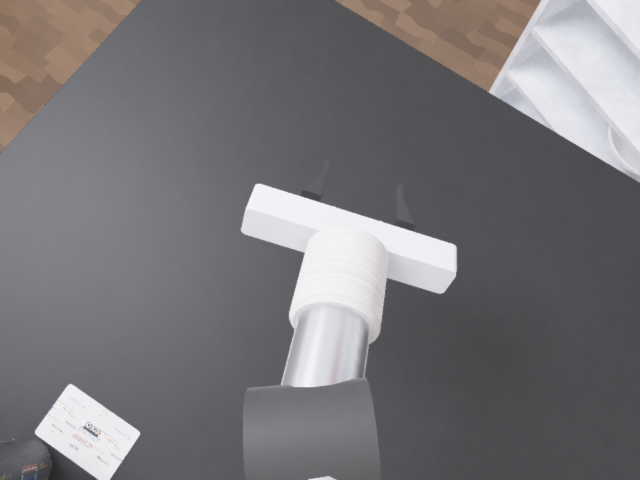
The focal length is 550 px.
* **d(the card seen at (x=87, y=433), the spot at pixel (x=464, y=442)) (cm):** 36
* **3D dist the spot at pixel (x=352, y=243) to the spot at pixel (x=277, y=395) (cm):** 11
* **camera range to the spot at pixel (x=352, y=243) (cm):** 34
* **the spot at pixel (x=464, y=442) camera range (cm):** 52
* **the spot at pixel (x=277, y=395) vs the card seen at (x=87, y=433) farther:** card seen at (x=87, y=433)
